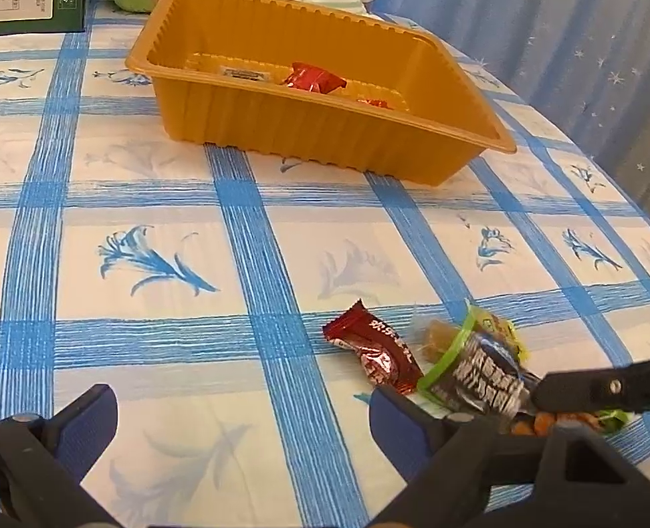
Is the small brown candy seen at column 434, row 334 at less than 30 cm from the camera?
Yep.
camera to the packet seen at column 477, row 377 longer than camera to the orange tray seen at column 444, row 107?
Nope.
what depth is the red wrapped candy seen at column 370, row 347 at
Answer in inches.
9.2 in.
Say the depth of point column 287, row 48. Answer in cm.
45.3 cm.
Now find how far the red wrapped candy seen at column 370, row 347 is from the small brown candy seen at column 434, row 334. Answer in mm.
41 mm.
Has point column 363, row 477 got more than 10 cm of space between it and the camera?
Yep.
